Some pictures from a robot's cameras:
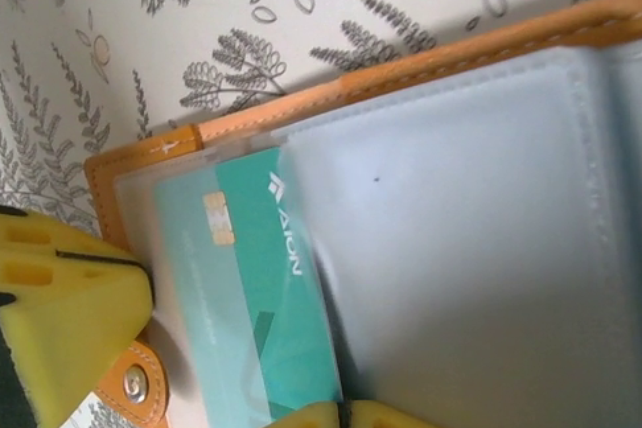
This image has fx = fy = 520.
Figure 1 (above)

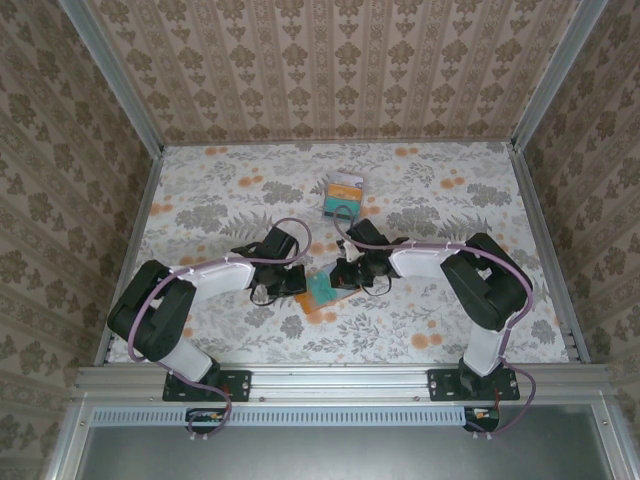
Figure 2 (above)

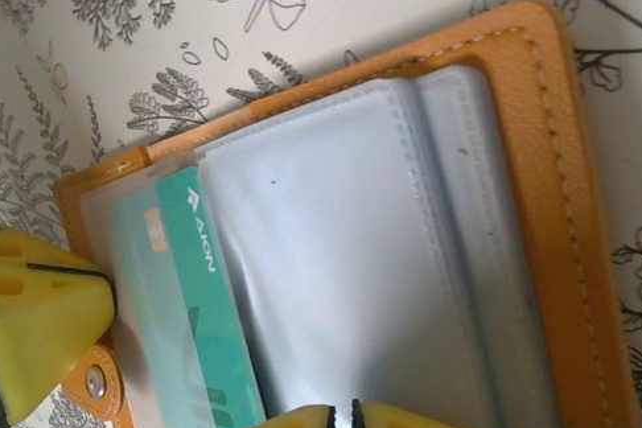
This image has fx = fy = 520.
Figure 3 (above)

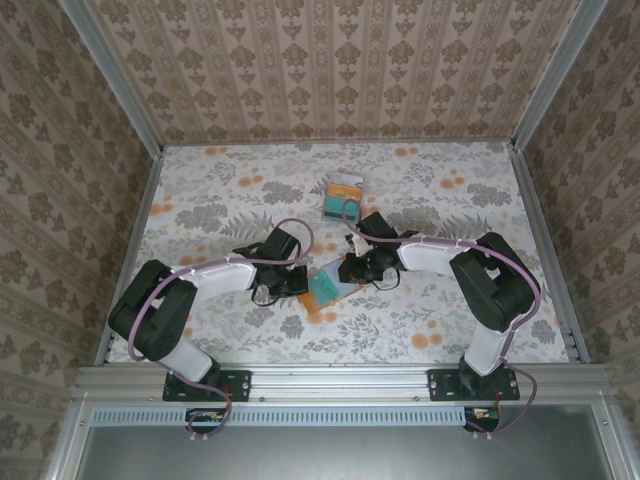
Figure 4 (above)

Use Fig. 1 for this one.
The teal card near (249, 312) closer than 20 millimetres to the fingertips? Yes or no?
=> no
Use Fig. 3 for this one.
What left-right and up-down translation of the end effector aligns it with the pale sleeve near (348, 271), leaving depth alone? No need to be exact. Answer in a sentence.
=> The end effector points straight at the pale sleeve near (348, 271) after shifting 1 millimetre right and 27 millimetres up.
